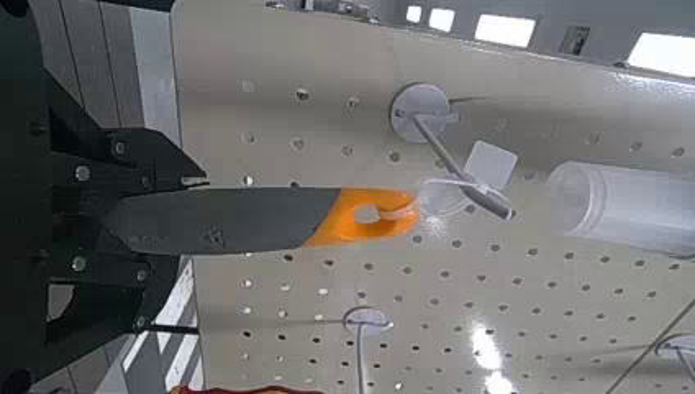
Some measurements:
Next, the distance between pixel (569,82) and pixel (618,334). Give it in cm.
Roughly 24.1cm

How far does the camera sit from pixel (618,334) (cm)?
Roughly 30.7cm

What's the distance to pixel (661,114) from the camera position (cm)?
Roughly 20.5cm

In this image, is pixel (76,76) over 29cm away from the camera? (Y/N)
Y

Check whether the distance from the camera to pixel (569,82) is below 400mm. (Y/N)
Y

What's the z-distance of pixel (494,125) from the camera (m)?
Roughly 0.206m

